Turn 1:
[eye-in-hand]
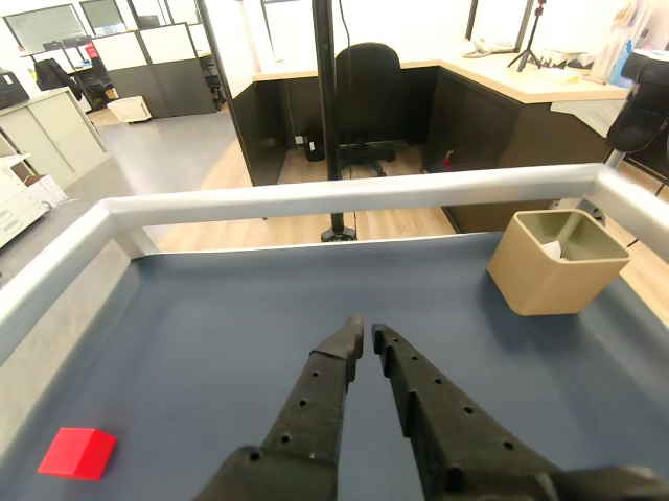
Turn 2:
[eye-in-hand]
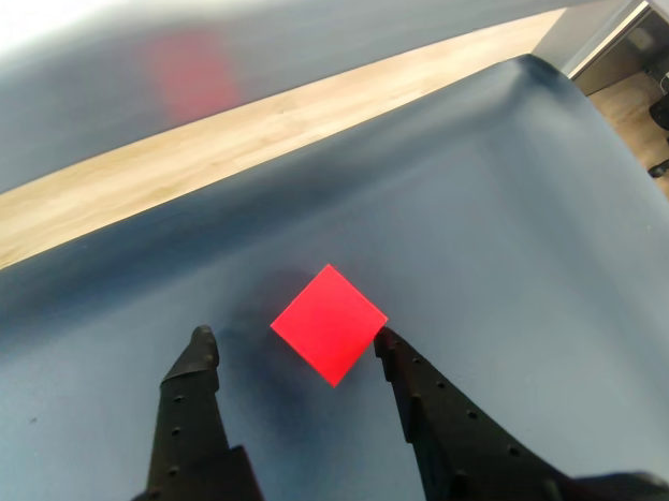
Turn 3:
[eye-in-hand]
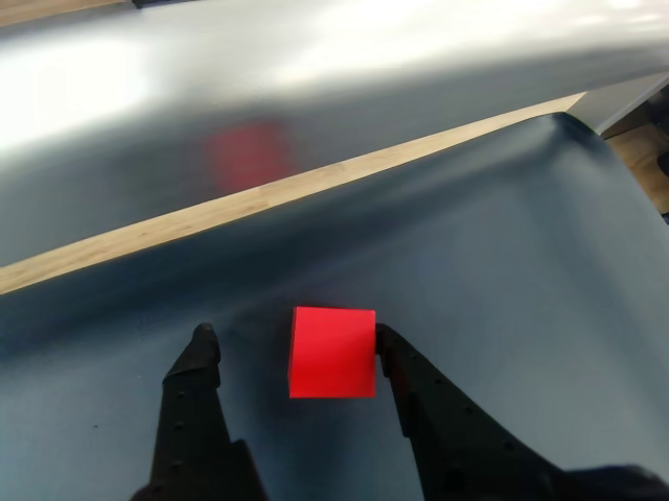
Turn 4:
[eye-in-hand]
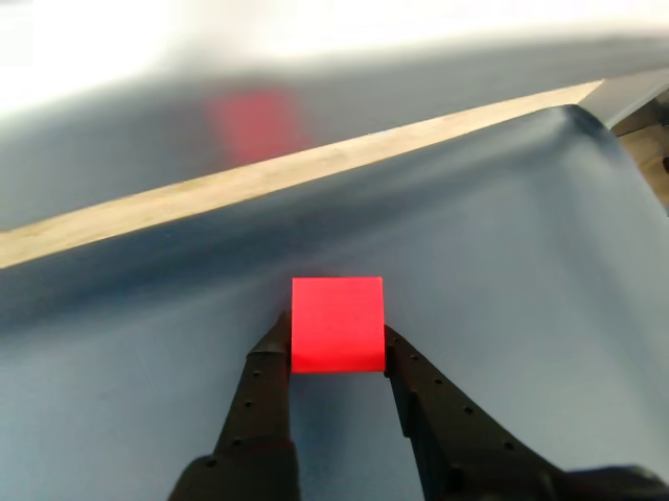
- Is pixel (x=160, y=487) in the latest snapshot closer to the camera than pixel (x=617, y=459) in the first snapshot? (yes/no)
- Yes
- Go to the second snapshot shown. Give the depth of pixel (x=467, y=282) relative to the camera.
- 155 millimeters
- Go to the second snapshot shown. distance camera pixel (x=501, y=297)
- 156 millimeters
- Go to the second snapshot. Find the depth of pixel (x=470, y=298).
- 153 millimeters
